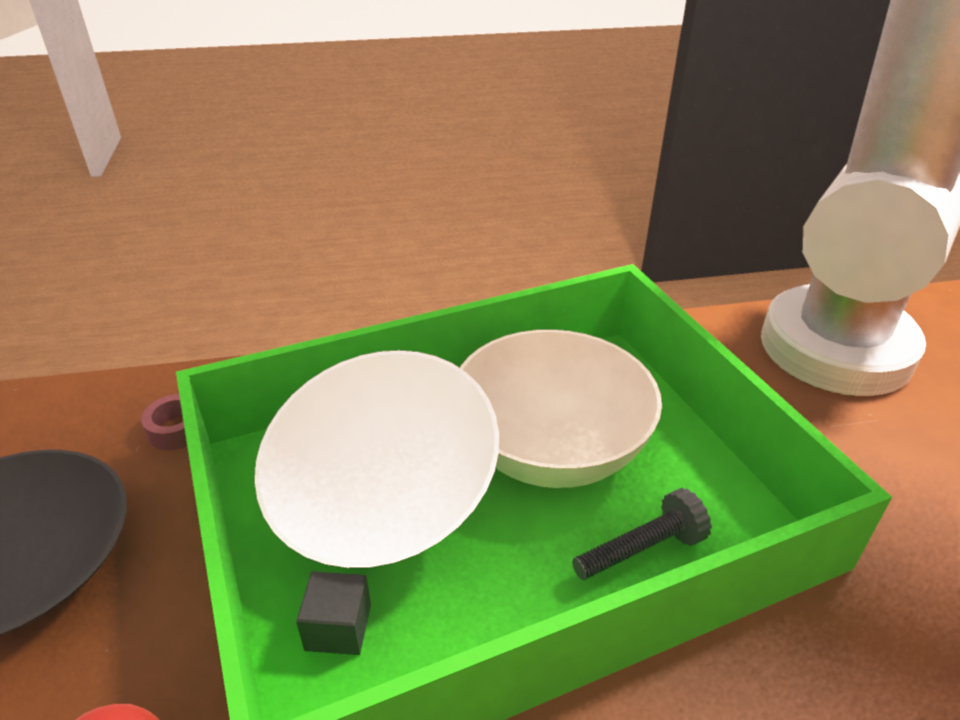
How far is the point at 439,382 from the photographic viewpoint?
53.8 cm

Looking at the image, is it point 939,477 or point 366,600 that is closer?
point 366,600

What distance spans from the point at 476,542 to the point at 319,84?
149.63 inches

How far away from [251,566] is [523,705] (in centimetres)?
20.6

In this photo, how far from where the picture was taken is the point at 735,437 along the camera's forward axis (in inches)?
22.72

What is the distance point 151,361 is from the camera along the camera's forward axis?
2.046 meters

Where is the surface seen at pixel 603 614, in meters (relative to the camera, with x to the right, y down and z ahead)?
(0.066, 0.137, 0.394)

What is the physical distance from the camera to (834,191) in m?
0.565

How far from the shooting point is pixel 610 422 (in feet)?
1.944

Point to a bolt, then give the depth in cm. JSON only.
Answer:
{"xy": [673, 522], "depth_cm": 49.8}

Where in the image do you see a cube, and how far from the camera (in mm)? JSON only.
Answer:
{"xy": [334, 613], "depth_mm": 433}

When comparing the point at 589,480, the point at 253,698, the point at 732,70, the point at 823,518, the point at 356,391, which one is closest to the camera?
the point at 253,698

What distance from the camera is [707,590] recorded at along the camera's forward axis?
42.8 cm

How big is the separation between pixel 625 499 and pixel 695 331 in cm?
15.0

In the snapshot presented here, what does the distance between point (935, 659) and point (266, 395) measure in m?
0.496

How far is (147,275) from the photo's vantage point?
2.395m

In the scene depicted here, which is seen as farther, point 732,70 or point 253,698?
point 732,70

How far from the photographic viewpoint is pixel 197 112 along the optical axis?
11.619 feet

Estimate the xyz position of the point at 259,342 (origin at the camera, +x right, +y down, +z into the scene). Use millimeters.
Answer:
(-638, -51, 2116)
